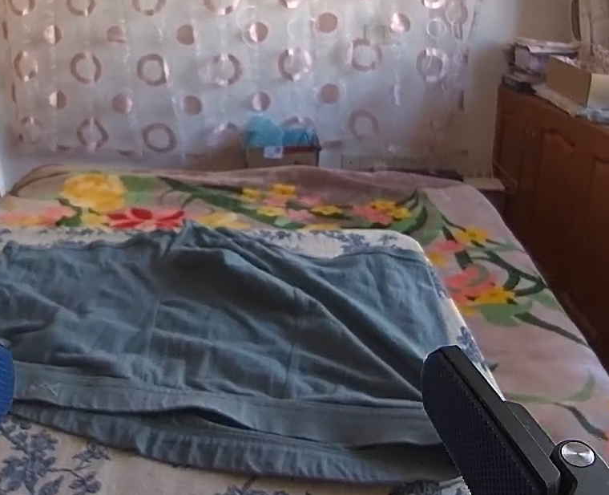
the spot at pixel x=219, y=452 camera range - 0.26 m
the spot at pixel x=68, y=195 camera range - 1.28 m
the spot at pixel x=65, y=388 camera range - 0.29 m
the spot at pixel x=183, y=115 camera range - 2.10 m
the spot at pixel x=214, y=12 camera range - 1.92 m
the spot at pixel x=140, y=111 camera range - 2.08 m
